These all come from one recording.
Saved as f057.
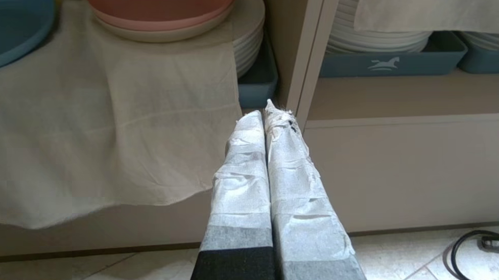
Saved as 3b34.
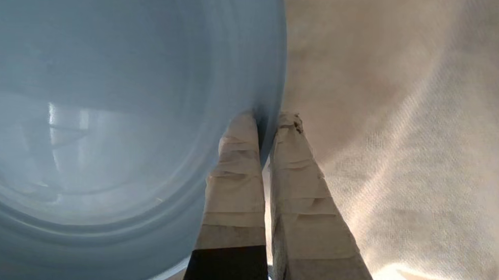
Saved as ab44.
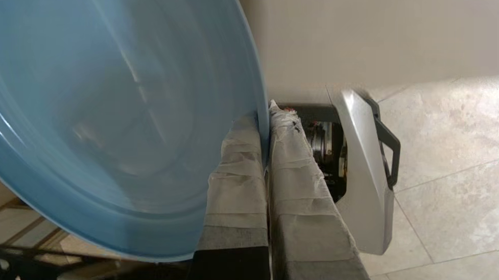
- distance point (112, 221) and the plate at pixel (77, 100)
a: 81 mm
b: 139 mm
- a
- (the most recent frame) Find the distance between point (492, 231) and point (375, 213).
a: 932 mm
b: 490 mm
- b
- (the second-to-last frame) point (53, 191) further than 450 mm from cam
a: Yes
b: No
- b
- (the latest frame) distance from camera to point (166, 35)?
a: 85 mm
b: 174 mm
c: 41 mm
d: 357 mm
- b
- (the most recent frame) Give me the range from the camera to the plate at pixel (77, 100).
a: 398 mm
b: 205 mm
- b
